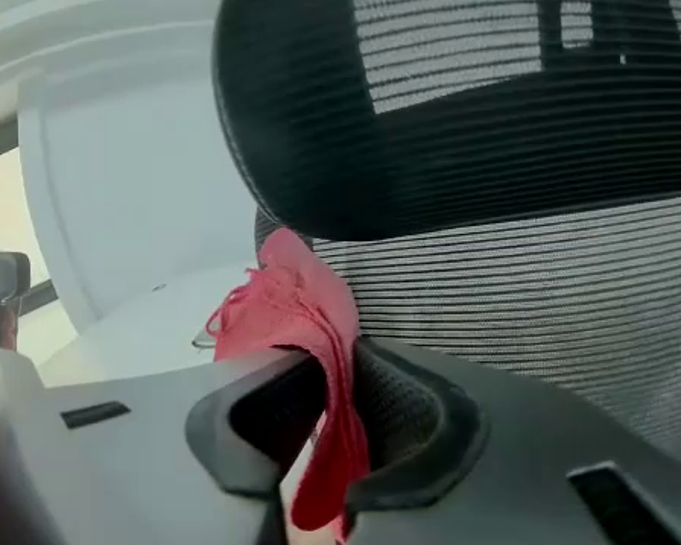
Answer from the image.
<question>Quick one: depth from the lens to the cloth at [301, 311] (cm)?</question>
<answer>Approximately 11.5cm.</answer>
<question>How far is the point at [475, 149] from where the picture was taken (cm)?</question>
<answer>Estimated at 6.0cm.</answer>
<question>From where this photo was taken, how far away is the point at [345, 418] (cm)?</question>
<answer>The point at [345, 418] sits about 11.0cm away.</answer>
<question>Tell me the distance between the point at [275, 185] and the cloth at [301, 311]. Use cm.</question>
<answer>That's roughly 6.5cm.</answer>
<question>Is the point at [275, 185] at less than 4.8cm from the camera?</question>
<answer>Nope.</answer>
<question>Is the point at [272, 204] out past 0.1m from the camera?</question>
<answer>Nope.</answer>
